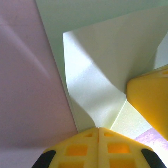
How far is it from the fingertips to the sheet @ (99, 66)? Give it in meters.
The fingertips are 0.05 meters from the sheet @ (99, 66).
